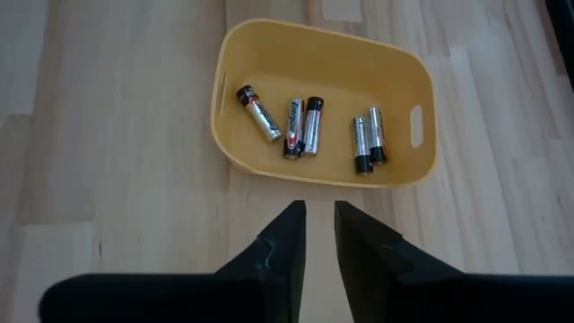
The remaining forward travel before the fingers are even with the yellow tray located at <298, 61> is 15.2 centimeters.
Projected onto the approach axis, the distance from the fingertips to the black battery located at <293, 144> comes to 12.5 centimeters.
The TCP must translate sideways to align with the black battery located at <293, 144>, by 0.8 centimeters to the left.
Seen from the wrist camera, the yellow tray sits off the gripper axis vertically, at 5.1 centimeters up.
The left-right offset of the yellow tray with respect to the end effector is 0.4 centimeters to the left.
